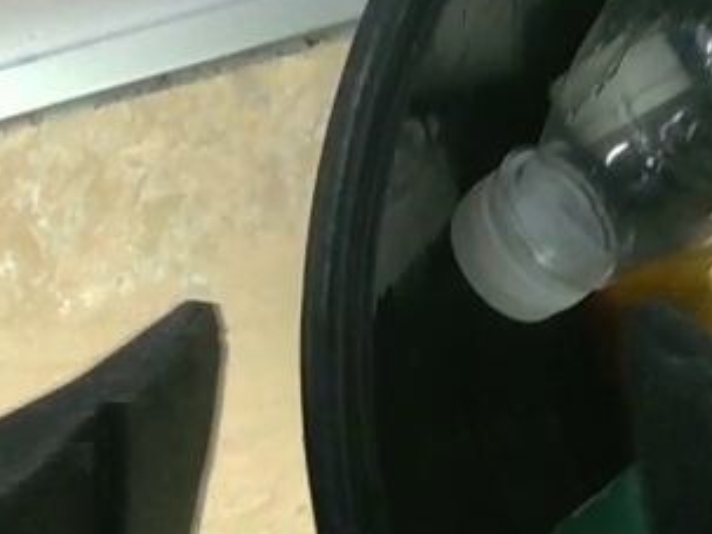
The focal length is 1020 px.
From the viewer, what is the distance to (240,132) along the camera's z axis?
40.6cm

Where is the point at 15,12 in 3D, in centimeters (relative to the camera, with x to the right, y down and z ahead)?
(-12.6, -9.4, 38.1)

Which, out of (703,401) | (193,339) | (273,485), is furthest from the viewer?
(273,485)

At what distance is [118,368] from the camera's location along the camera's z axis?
0.12 metres

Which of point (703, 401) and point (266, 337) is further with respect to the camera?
point (266, 337)

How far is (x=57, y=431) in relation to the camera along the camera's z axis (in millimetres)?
99

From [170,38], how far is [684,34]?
28.1 cm

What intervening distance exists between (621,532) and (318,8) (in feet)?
0.95

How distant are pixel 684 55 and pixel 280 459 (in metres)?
0.26

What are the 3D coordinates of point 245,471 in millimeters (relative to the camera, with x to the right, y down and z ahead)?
(-40, 76, 387)

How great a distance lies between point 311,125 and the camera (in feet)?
1.33

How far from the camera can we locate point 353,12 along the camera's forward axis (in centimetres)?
41.0

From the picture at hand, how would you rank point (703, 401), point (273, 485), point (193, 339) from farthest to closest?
point (273, 485) → point (193, 339) → point (703, 401)

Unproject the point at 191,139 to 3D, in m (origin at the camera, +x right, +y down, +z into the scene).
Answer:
(-0.064, -0.051, 0.407)

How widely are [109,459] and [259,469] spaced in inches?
11.47

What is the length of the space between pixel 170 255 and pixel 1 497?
0.32 metres

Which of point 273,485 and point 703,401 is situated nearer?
point 703,401

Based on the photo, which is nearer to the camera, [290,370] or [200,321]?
[200,321]

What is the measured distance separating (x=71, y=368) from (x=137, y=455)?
30.0 centimetres

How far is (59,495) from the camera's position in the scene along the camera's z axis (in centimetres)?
9.0

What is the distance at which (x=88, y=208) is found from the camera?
406mm

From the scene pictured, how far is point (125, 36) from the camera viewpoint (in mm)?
412

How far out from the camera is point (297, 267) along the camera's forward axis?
1.301 feet
